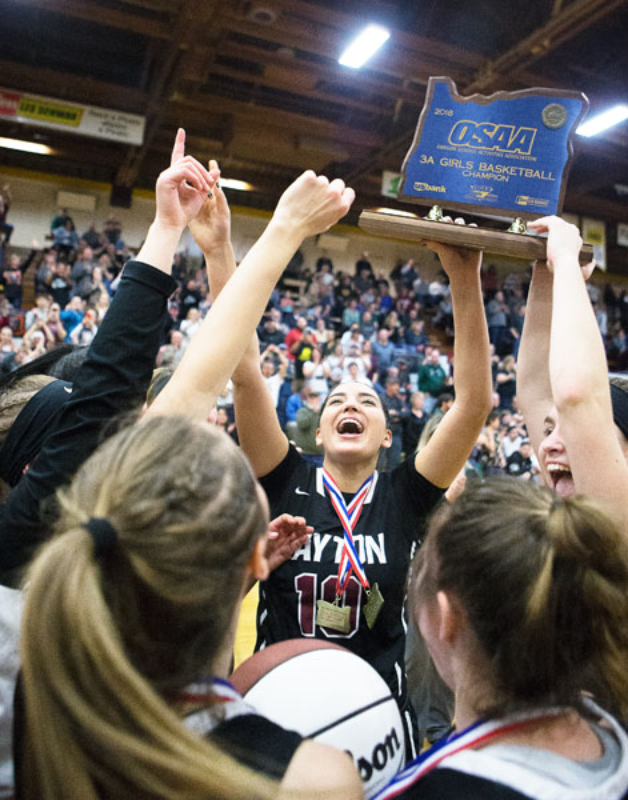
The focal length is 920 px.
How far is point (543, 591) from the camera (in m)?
0.979
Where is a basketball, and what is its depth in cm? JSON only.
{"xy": [328, 703], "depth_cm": 115.6}
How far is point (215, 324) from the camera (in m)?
1.155
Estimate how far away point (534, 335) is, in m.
1.547
